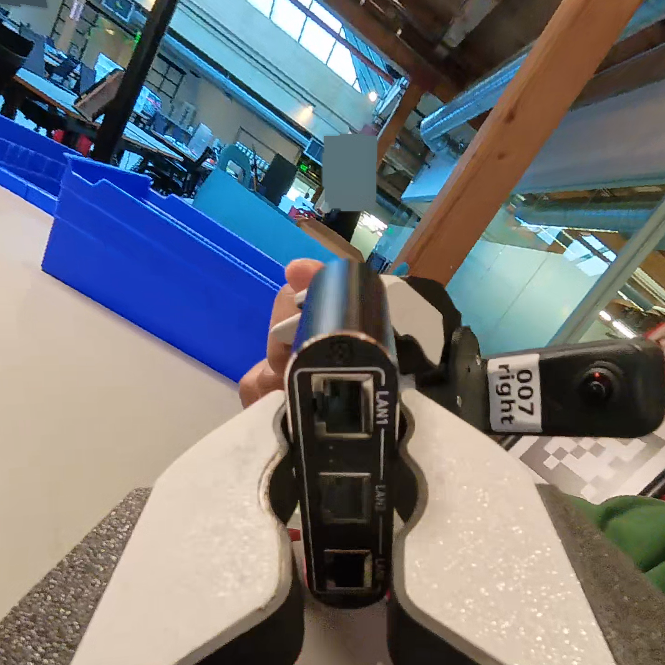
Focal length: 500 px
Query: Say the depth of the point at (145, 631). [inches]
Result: It's about 2.4in away.
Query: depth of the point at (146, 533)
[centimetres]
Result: Somewhere near 7.9cm.
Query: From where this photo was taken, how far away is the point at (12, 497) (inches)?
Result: 8.7in, roughly.
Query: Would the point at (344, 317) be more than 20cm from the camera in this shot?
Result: No
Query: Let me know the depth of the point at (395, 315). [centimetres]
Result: It's roughly 18.7cm from the lens.
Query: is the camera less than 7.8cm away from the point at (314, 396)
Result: No
